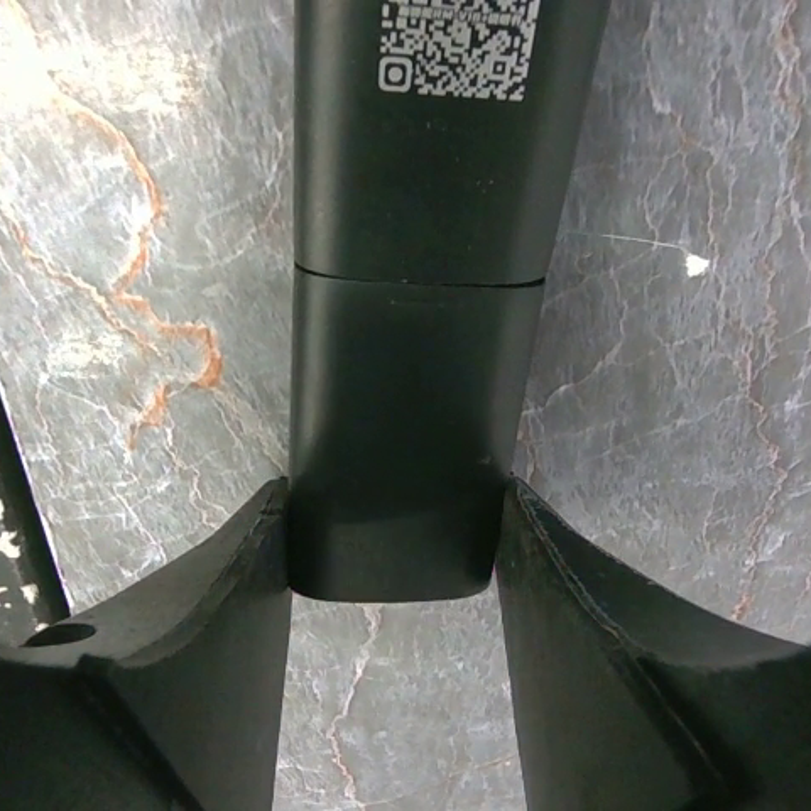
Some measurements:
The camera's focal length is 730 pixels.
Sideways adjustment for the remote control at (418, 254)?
0.003 m to the right

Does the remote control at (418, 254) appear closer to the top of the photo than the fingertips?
yes

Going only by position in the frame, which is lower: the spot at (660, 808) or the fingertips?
the spot at (660, 808)

